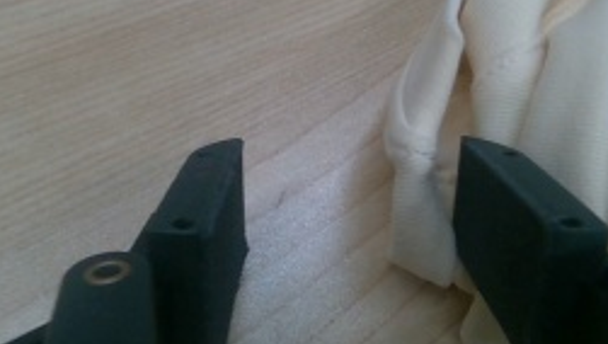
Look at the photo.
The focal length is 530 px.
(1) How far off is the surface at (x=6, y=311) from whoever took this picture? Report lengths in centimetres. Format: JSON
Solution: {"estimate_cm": 10.7}
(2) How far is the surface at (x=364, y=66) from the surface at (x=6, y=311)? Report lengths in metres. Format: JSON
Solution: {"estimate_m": 0.105}
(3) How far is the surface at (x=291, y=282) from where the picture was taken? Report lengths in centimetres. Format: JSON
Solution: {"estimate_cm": 11.9}
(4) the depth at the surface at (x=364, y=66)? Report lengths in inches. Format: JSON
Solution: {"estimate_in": 5.8}
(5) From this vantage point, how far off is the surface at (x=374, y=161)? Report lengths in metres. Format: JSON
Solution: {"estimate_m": 0.135}
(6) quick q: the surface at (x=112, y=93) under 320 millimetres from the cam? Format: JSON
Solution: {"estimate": true}
